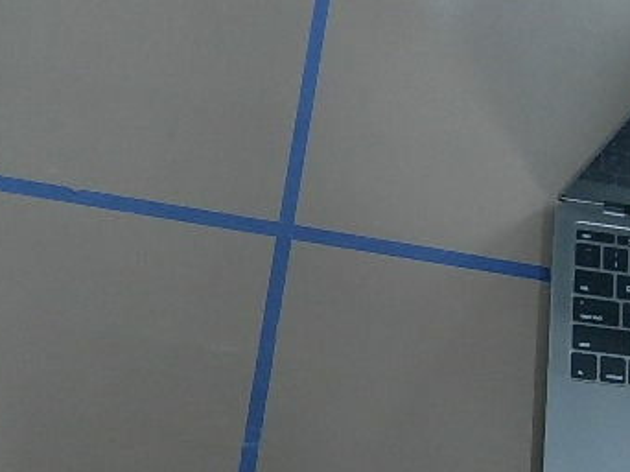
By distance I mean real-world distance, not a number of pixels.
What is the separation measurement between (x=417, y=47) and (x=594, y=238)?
0.18 m

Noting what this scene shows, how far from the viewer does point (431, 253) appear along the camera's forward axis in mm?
551

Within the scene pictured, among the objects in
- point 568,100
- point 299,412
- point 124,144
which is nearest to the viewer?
point 299,412

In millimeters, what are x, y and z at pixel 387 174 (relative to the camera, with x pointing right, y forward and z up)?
(48, 564, 40)

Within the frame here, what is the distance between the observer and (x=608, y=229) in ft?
1.83

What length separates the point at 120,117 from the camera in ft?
1.83

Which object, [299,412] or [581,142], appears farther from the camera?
[581,142]

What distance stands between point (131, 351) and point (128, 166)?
11.8cm

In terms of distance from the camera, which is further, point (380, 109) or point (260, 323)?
point (380, 109)

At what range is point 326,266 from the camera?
542mm

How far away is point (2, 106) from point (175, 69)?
0.11m

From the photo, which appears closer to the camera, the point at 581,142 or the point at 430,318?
the point at 430,318

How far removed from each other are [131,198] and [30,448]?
16.2 centimetres

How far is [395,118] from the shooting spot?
576 millimetres

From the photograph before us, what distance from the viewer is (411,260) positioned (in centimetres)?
54.8

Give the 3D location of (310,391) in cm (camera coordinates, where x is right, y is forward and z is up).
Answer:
(-0.3, 51.9, -9.5)

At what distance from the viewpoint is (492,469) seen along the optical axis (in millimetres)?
514

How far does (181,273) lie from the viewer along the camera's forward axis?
0.53 m

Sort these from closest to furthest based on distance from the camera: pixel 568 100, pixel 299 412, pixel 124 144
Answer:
pixel 299 412 < pixel 124 144 < pixel 568 100

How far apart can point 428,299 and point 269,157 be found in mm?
137

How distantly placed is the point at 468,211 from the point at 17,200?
0.28 m

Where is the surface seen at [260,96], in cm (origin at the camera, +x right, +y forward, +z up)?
(-3.5, 57.1, 9.1)

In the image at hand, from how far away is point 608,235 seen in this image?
21.95 inches
